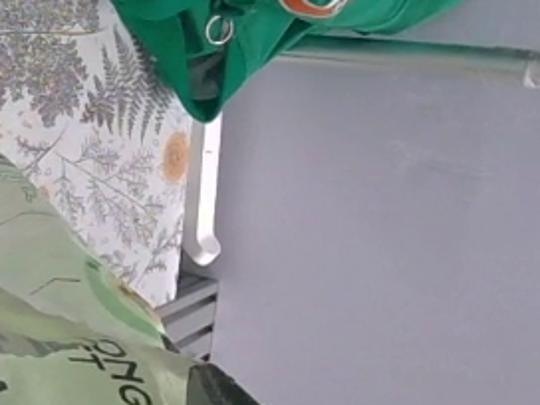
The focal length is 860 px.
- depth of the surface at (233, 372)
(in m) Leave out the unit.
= 0.808
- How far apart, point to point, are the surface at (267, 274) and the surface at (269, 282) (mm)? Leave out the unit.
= 7
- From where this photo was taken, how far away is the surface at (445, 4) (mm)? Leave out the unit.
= 663
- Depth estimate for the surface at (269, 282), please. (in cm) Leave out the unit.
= 77.7
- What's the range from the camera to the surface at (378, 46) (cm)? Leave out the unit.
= 65.2
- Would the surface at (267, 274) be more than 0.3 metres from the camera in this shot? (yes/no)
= yes
